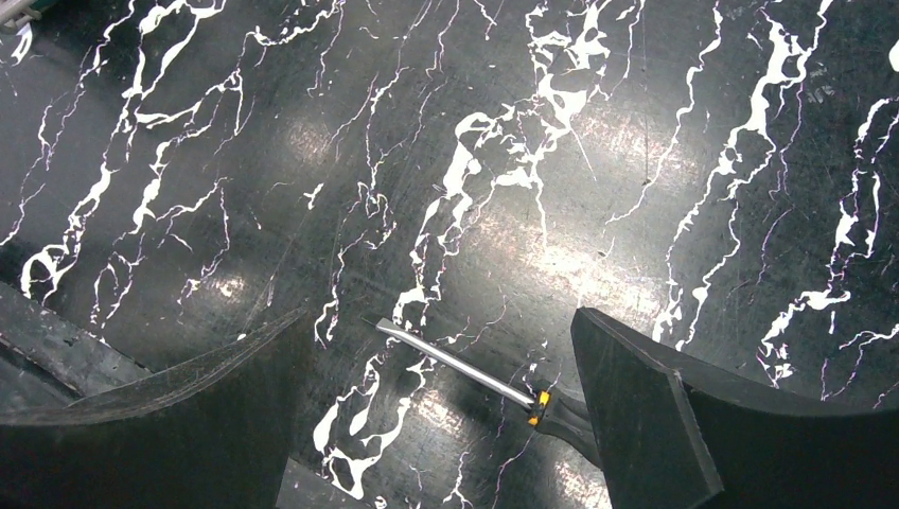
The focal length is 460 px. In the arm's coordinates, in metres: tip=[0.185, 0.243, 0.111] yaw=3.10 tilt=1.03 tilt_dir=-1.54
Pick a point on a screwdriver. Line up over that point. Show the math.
Screwdriver: pixel (557, 413)
Going straight down, the gripper lands at: (456, 320)
Error right in the image ≈ 0.049 m
Error up in the image ≈ -0.044 m
Image right, in the arm's axes = (cos(yaw), sin(yaw)) = (cos(3.10), sin(3.10)) = (-0.999, 0.042)
Image up, in the arm's axes = (-sin(yaw), cos(yaw)) = (-0.042, -0.999)
Move = error right · image right + error up · image up = 0.049 · (-0.999, 0.042) + (-0.044) · (-0.042, -0.999) = (-0.047, 0.046) m
New position = tip + move = (0.185, 0.243) + (-0.047, 0.046) = (0.138, 0.289) m
Length of the move = √((-0.047)² + 0.046²) = 0.066 m
Lined up to begin with (within 0.02 m)? 0.066 ≥ 0.02, so no
